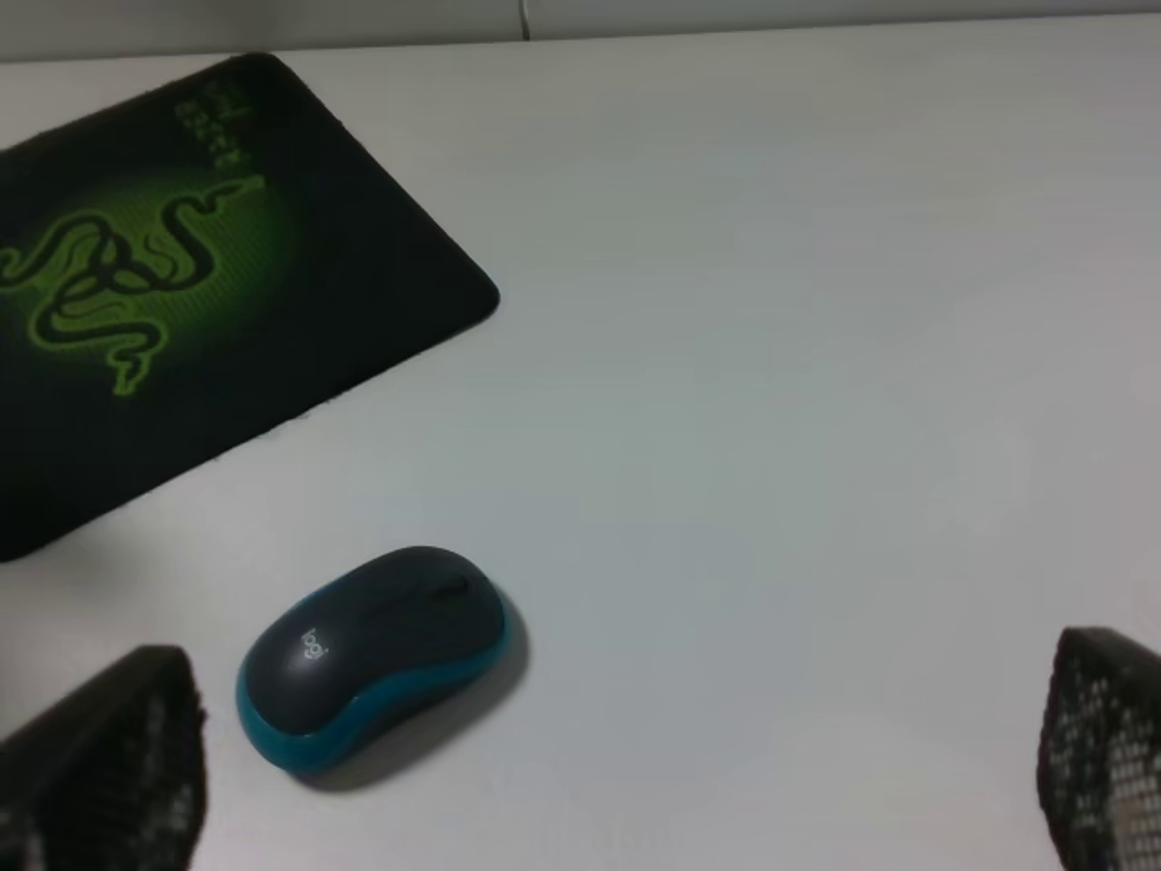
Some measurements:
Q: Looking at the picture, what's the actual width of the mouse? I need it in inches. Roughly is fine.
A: 2 inches
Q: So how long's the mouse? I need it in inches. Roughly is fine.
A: I'd put the mouse at 4 inches.
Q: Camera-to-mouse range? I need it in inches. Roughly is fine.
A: It's 15 inches away.
